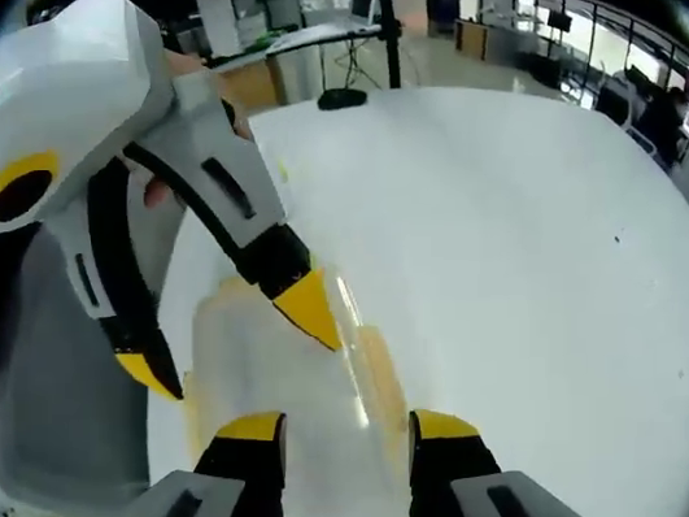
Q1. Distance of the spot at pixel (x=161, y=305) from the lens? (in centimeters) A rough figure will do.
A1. 27cm.

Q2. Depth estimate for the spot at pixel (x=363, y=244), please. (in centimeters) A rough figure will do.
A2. 27cm.

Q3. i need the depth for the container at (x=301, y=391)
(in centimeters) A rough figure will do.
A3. 20cm.

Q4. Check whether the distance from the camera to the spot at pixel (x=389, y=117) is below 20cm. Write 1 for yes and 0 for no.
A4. 0

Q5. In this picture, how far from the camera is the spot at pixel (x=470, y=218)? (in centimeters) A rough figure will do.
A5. 28cm.

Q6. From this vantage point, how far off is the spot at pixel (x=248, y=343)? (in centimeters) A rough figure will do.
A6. 23cm.

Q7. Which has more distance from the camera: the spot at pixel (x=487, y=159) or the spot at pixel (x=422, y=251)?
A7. The spot at pixel (x=487, y=159).

